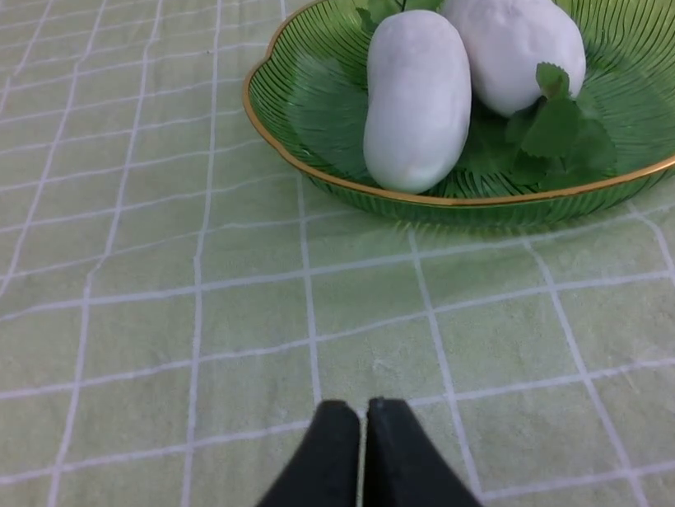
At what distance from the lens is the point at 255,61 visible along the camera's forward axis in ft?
1.61

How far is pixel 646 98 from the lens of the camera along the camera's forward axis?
38.5 centimetres

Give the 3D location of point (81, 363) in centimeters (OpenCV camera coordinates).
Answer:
(-10.5, 4.5, 30.5)

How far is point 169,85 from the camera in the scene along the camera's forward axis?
0.48 metres

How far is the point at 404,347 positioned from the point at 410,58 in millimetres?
140

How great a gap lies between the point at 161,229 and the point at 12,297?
74 mm

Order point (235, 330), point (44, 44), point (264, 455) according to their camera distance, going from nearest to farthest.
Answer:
1. point (264, 455)
2. point (235, 330)
3. point (44, 44)

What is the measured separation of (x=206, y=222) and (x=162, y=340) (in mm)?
77

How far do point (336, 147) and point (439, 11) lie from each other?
0.11m

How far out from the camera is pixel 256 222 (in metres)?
0.36

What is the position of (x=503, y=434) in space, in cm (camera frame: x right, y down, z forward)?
(5.6, 6.1, 25.0)

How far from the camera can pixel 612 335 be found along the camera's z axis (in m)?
0.27

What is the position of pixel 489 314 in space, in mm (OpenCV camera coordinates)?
(60, 24, 290)

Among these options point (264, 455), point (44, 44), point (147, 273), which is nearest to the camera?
point (264, 455)

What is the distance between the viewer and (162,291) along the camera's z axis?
32.9 centimetres

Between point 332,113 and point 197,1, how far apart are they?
9.12 inches

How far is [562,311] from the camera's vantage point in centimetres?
28.6

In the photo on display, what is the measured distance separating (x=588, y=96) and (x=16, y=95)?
14.37 inches

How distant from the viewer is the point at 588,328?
27.8 centimetres

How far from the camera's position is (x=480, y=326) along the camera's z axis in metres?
0.29

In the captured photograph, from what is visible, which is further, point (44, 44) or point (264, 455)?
point (44, 44)

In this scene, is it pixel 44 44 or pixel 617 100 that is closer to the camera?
pixel 617 100
